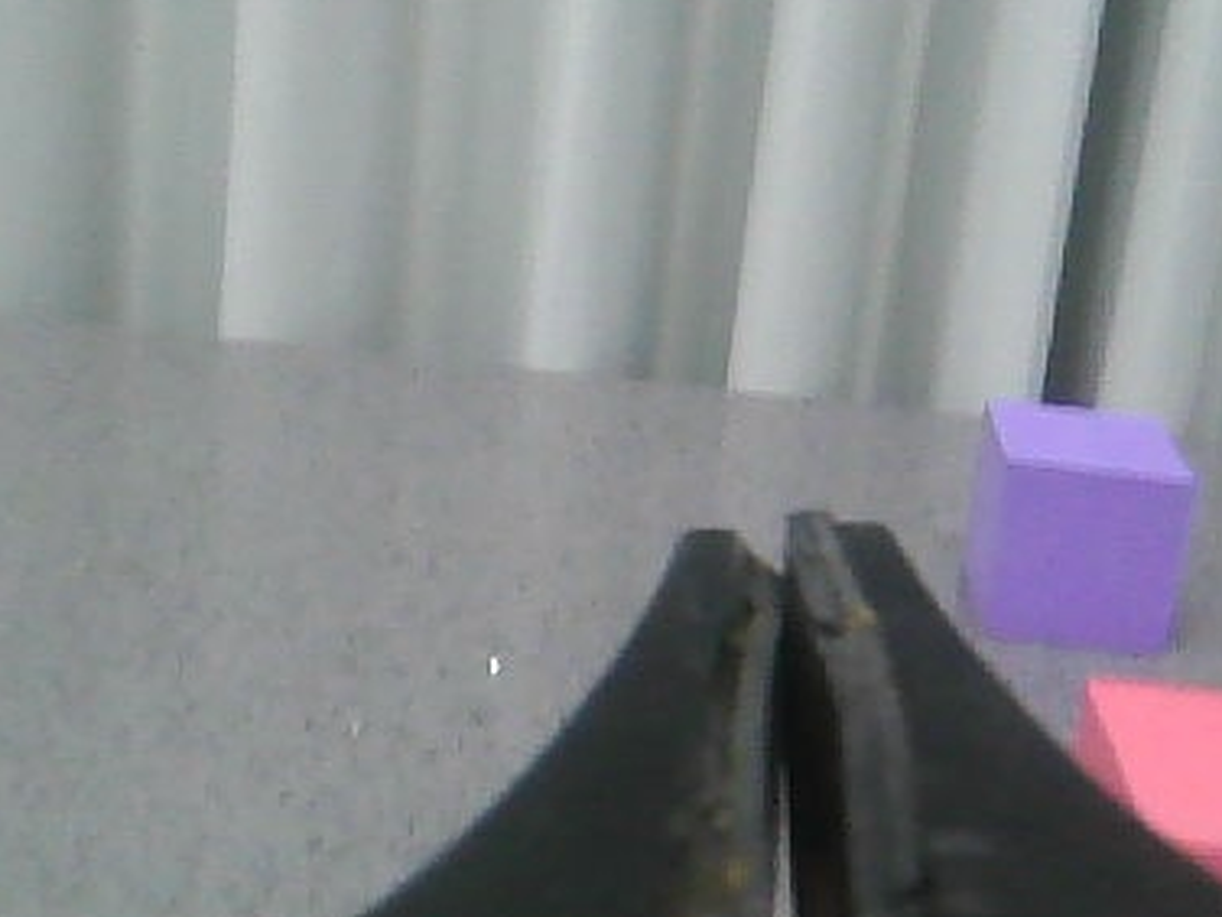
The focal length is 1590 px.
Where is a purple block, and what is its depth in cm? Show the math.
Pixel: (1080, 521)
Edge pixels: (1063, 643), (1096, 412)
Apparent size = sqrt((1096 - 1063)**2 + (643 - 412)**2) = 233 px
Actual size ~ 7.9 cm
Depth = focal length * actual size / apparent size = 1590 * 7.9 / 233 = 53.9 cm
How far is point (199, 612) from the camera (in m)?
0.468
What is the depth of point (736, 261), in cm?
75.1
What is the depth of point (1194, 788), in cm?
31.8
